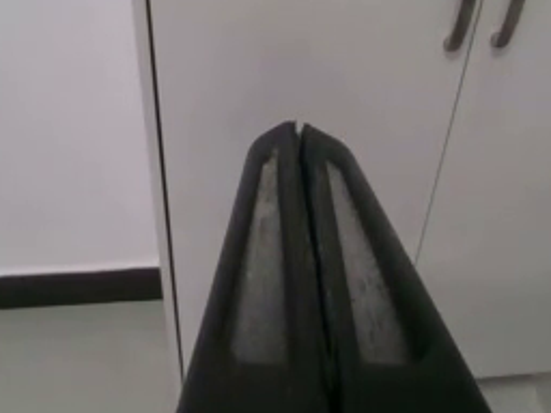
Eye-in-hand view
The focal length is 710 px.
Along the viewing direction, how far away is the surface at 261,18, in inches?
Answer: 18.1 in
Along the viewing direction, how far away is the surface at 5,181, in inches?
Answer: 34.4 in
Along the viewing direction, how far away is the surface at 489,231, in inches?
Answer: 26.0 in
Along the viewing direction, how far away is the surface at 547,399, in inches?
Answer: 36.6 in
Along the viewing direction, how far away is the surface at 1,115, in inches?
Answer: 31.6 in
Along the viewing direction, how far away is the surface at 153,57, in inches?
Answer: 18.3 in
